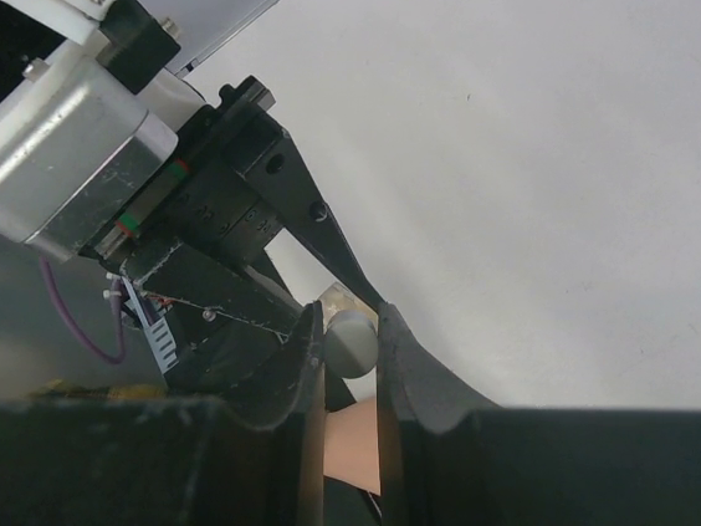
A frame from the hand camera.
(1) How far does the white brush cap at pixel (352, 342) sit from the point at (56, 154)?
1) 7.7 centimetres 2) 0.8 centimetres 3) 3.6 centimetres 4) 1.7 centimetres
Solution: 1)
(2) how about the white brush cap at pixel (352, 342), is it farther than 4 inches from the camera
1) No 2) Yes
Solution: 2)
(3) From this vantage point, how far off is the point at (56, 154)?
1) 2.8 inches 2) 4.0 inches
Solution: 2)
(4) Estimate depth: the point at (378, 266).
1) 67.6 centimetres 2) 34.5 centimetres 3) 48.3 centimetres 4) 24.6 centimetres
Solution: 3)
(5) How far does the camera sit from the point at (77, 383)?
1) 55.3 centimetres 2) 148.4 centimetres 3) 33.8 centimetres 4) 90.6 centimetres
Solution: 1)
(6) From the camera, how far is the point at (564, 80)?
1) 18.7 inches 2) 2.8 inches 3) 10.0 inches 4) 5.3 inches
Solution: 1)
